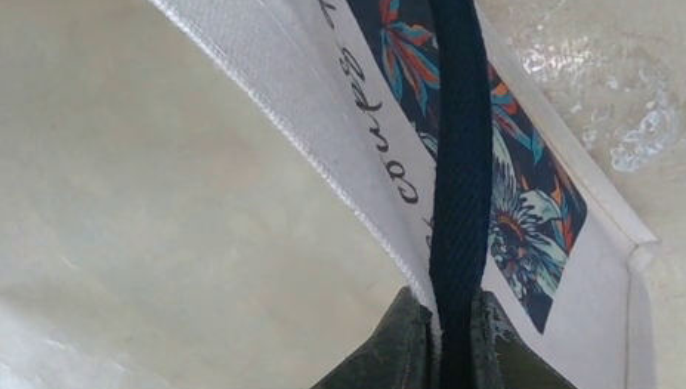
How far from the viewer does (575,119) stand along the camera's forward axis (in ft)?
1.215

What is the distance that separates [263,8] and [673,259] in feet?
1.096

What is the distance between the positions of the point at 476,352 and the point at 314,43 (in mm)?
75

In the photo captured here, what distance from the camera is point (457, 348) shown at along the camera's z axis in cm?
10.4

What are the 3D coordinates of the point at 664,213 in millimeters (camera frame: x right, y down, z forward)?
(198, 12, 368)

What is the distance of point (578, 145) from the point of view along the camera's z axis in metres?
0.373

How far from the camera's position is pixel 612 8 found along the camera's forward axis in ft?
1.168

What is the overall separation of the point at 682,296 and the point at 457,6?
0.307 meters

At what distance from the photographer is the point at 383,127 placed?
14.4 centimetres

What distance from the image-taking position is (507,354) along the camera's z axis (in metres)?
0.098

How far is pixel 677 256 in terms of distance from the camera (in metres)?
0.371

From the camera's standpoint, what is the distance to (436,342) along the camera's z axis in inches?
4.25

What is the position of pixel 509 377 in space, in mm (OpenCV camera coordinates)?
(23, 26, 87)

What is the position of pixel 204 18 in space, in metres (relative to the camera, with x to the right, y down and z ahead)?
(-0.024, -0.032, 0.122)

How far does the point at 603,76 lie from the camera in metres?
0.363
